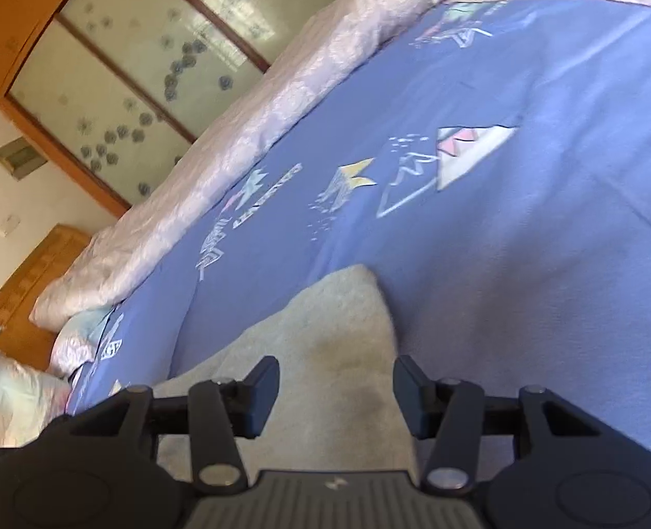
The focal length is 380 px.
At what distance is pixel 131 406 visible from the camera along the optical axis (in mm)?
76

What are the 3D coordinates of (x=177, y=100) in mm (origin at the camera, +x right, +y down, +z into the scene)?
(-838, -927, 1916)

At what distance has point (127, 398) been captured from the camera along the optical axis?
7.9cm

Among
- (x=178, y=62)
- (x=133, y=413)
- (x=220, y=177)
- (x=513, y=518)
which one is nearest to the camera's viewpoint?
(x=513, y=518)

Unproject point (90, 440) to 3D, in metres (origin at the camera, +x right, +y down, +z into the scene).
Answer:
(-0.046, 0.033, 0.058)

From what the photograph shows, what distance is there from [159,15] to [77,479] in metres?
2.328

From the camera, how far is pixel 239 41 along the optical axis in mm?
1825

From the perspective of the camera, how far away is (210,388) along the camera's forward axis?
8.7cm

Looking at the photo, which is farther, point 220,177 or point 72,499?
point 220,177

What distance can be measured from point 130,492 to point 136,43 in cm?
233.8

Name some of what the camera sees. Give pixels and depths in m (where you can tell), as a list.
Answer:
- wooden wardrobe (135, 60): 1.751 m
- sheet (548, 252)
- pale pink quilt (238, 138)
- pants (331, 324)
- pillow (5, 386)

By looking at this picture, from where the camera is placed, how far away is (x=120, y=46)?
5.542ft

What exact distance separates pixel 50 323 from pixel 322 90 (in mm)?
1221

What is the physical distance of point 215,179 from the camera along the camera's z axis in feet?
2.885

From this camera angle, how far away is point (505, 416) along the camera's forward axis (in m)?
0.081

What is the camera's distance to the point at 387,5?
72.1 centimetres

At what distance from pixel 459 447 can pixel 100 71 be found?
2419 millimetres
